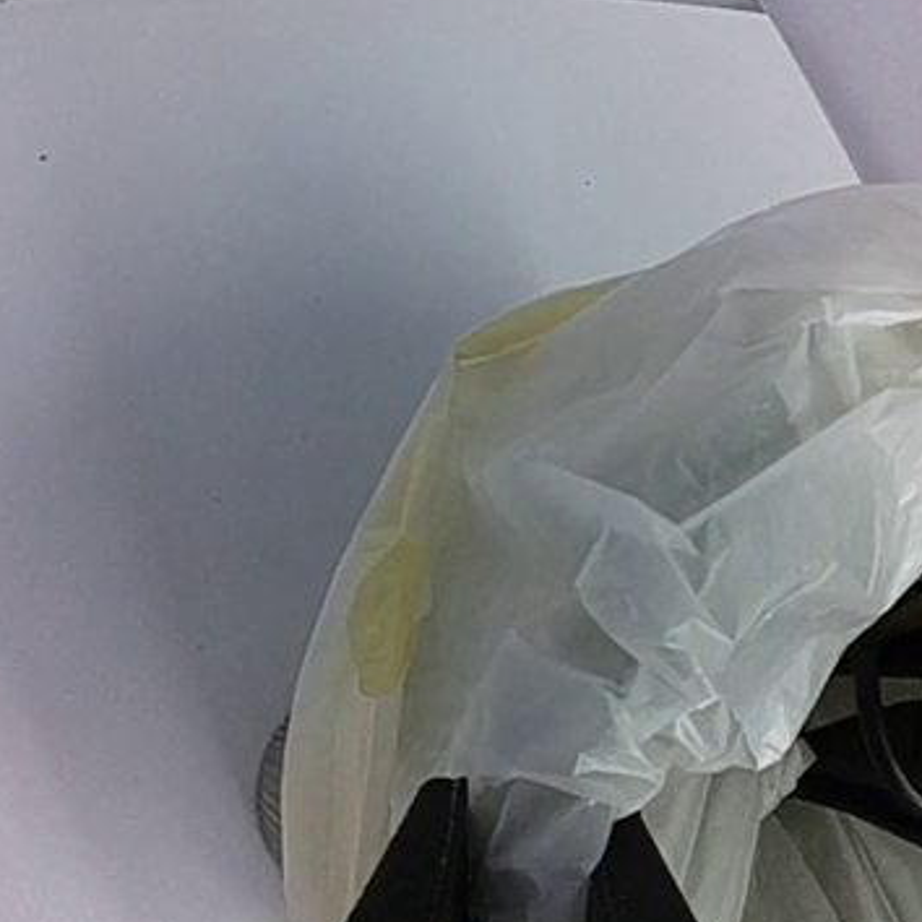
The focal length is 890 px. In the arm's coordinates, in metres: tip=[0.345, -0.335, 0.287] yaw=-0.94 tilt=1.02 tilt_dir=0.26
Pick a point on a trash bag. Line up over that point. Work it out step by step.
Trash bag: at (678, 477)
Going straight down, the gripper lands at: (170, 771)
Gap right in the image ≈ 0.017 m
Gap up in the image ≈ 0.043 m
Image right, in the arm's axes = (cos(yaw), sin(yaw)) = (cos(-0.94), sin(-0.94)) = (0.590, -0.808)
Image up, in the arm's axes = (-sin(yaw), cos(yaw)) = (0.808, 0.590)
Move = gap right × image right + gap up × image up = 0.017 × (0.590, -0.808) + 0.043 × (0.808, 0.590) = (0.045, 0.012) m
Goal = tip + move = (0.345, -0.335) + (0.045, 0.012) = (0.390, -0.323) m
Length of the move = √(0.045² + 0.012²) = 0.047 m
Lined up before the move (within 0.02 m)? 0.047 ≥ 0.02, so no
